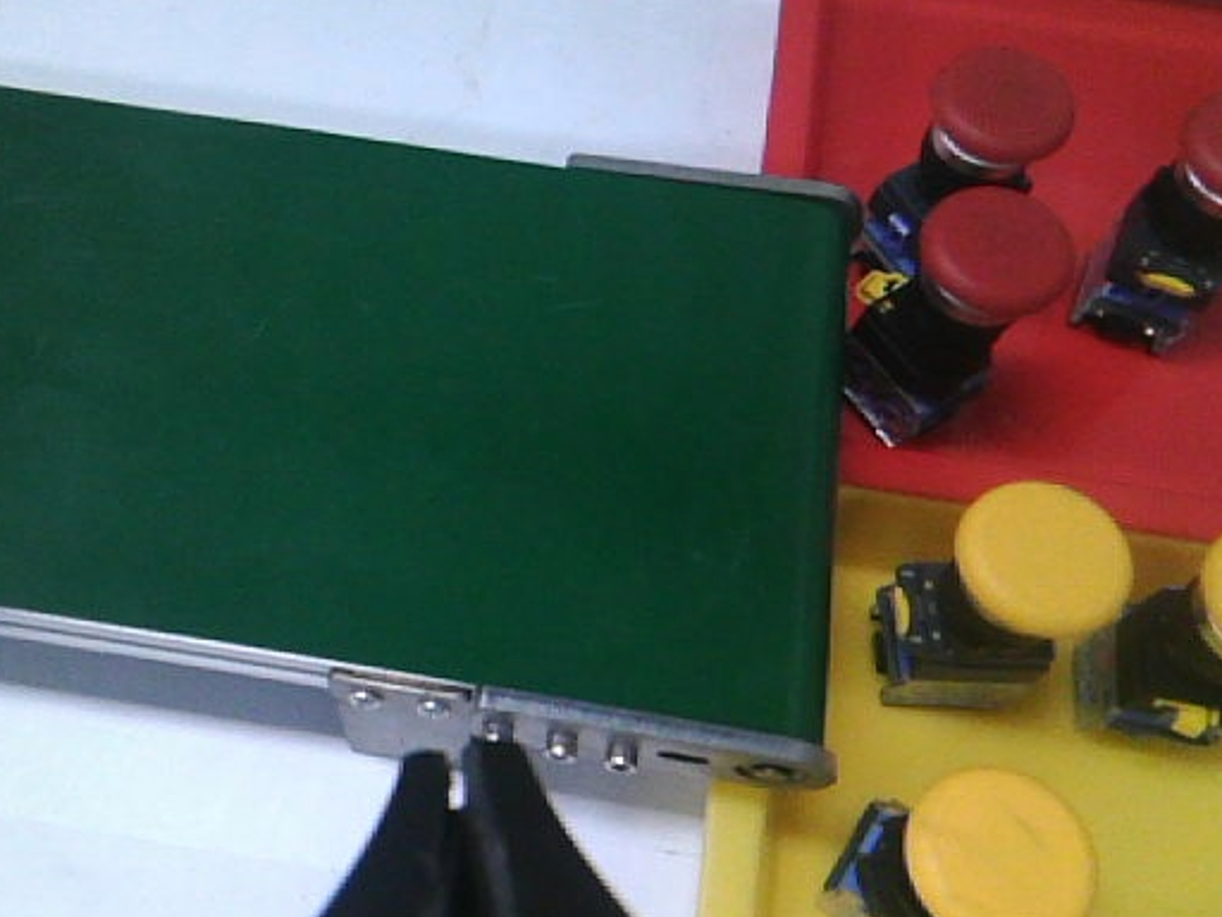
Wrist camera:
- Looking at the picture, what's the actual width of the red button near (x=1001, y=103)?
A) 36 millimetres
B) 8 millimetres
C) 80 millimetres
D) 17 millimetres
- A
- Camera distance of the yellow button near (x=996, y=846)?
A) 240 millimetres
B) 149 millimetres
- A
